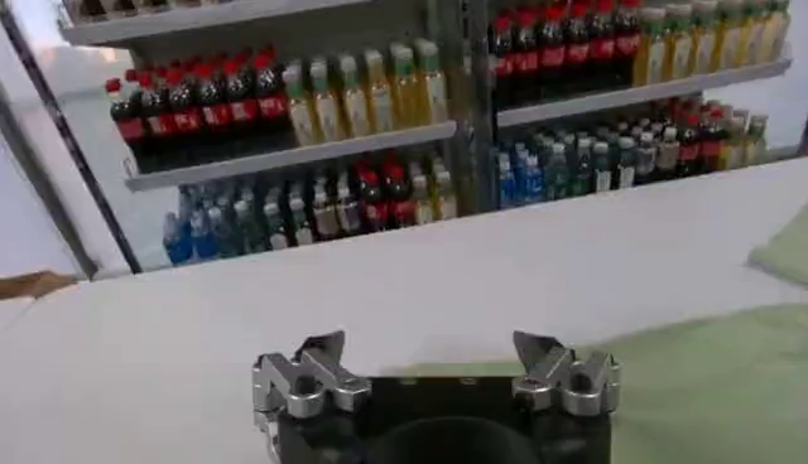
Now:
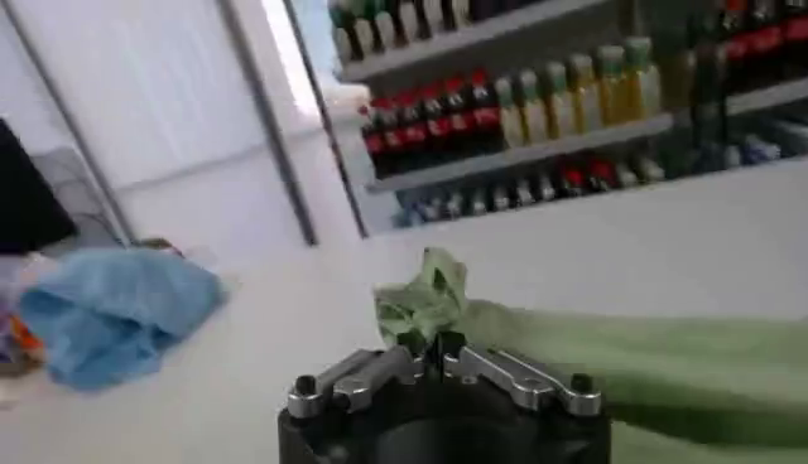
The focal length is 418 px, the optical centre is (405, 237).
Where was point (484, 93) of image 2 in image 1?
[268, 81]
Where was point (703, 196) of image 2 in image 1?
[445, 250]
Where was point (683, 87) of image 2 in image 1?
[464, 98]
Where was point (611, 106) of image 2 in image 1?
[403, 109]
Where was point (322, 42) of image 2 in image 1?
out of view
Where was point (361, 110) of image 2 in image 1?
[109, 85]
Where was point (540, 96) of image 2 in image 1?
[333, 91]
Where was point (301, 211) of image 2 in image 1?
[50, 201]
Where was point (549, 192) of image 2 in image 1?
[345, 193]
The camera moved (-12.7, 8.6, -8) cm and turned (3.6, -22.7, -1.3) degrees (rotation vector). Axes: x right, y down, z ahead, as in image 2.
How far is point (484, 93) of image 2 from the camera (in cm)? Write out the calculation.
In image 1: (268, 81)
Lens distortion: small
Corrected for the turn = (268, 81) rotated by (-3.6, 22.7, 1.3) degrees = (442, 116)
Shift in x = 442 − 484 = -42 px
Pixels from centre = 442 − 405 = 37 px
Depth = (focal length × move right − pixels from centre × move ahead) ÷ shift = (418 × (-12.7) − 37 × (-8)) ÷ (-42) = (-5308.6 − (-296)) ÷ (-42) = -5012.6 ÷ (-42) = 119.3 cm
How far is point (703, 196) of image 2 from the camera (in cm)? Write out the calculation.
In image 1: (445, 250)
Lens distortion: small
Corrected for the turn = (445, 250) rotated by (-3.6, 22.7, 1.3) degrees = (629, 283)
Shift in y = 283 − 196 = 87 px
Pixels from centre = 283 − 237 = 46 px
Depth = (focal length × move down − pixels from centre × move ahead) ÷ shift = (418 × 8.6 − 46 × (-8)) ÷ 87 = (3594.8 − (-368)) ÷ 87 = 3962.8 ÷ 87 = 45.5 cm
